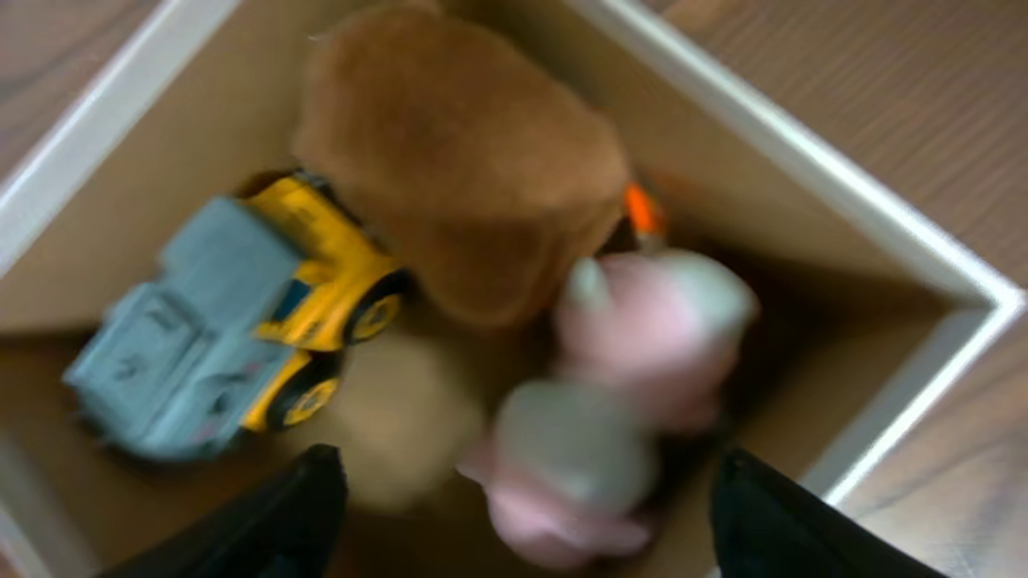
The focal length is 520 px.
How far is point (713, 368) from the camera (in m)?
0.154
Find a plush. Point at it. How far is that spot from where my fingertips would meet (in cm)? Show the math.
Where the fingertips would meet: pixel (511, 474), depth ≈ 9.5 cm
Plush: pixel (466, 154), depth ≈ 13.8 cm
Forward = object depth - fingertip depth = 13.8 - 9.5 = 4.3 cm
Right of the fingertips ≈ -1.2 cm
Down from the fingertips ≈ -6.9 cm
Distance = sqrt(forward^2 + right^2 + down^2) = sqrt(4.3^2 + (-1.2)^2 + (-6.9)^2) = 8.2 cm
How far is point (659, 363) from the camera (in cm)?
15.3
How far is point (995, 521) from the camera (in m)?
0.175
